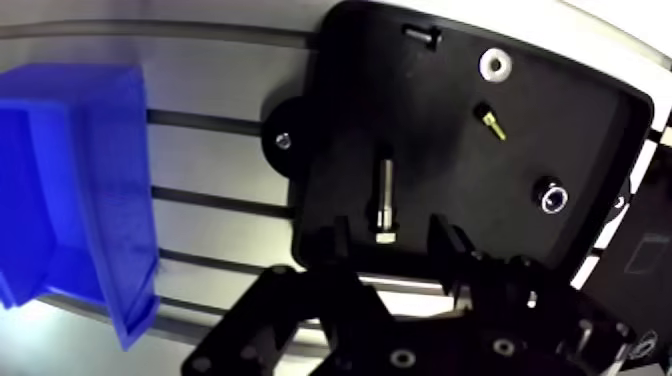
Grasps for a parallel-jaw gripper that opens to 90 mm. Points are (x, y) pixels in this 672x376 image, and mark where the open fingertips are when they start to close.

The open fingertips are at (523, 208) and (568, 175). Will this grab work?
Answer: Yes

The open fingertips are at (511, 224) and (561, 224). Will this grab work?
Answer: No

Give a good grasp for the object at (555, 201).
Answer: [[519, 191], [573, 191]]

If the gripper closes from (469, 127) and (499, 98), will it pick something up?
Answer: Yes

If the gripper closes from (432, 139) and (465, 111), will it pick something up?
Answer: No

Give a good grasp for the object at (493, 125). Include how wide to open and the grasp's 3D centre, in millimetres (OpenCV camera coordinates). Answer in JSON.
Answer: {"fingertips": [[466, 138], [512, 103]], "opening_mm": 32, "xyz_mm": [88, -37, 186]}

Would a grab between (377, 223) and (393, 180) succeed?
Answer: No

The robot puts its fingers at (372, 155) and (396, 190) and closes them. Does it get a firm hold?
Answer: No

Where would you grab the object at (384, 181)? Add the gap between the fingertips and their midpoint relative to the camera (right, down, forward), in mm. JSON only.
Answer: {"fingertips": [[351, 195], [414, 189]], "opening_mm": 35, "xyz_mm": [34, 0, 208]}

